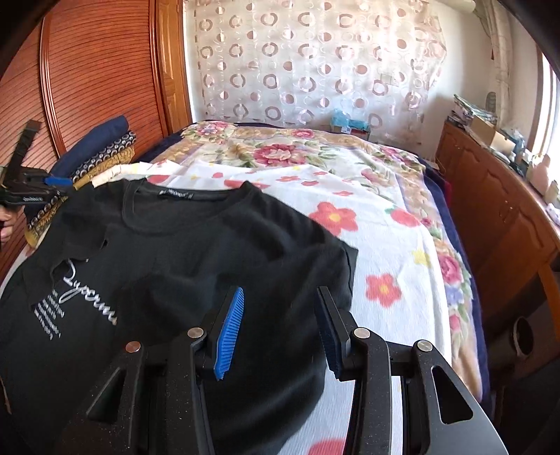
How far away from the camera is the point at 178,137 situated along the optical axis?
3.532ft

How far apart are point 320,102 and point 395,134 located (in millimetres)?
661

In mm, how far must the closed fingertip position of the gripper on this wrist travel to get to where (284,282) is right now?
23

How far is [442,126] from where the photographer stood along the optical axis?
4.026 feet

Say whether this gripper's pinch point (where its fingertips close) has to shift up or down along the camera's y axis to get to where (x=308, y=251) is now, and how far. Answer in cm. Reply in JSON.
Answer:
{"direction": "up", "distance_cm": 2.7}

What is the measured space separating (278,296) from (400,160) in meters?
1.099

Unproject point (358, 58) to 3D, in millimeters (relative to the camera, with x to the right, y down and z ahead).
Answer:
(619, -1369, 1153)

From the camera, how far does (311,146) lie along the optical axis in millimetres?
1002

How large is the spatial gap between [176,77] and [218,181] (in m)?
2.014

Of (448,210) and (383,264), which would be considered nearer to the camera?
(383,264)

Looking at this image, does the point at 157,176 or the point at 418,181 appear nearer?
the point at 157,176

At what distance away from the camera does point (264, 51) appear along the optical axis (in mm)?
1301

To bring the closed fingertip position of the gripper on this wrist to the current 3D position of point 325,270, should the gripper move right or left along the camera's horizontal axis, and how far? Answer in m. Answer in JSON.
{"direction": "right", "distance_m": 0.034}

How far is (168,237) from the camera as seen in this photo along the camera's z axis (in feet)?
0.641

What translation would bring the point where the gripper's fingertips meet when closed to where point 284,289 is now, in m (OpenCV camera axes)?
(0.004, -0.002, 0.019)

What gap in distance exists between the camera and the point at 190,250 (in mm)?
184

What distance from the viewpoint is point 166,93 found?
979 millimetres

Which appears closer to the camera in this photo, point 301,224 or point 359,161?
point 301,224

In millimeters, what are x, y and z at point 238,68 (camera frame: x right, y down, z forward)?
(-332, -1475, 1450)

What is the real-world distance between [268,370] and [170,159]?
1002 millimetres

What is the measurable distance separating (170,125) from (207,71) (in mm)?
918

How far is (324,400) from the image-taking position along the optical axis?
106mm

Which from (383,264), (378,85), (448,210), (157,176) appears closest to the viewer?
(383,264)

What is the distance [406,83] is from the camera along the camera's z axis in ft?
3.698

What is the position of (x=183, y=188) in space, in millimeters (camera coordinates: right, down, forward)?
(-129, -70, 278)

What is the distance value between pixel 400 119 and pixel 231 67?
4.884ft

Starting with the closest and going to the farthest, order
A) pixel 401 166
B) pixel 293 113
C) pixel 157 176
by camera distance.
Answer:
pixel 157 176 < pixel 401 166 < pixel 293 113
